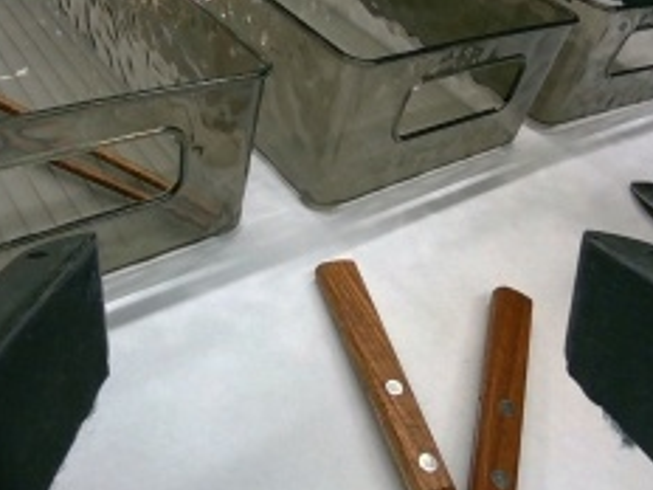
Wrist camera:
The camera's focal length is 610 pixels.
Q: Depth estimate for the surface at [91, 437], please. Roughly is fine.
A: 182 millimeters
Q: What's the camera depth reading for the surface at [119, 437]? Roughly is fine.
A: 184 millimeters
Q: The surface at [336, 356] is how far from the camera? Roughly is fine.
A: 224 millimeters
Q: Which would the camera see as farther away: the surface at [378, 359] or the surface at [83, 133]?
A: the surface at [378, 359]
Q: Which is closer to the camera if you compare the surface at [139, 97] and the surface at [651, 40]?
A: the surface at [139, 97]
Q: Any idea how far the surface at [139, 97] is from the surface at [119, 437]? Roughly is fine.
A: 104 millimeters
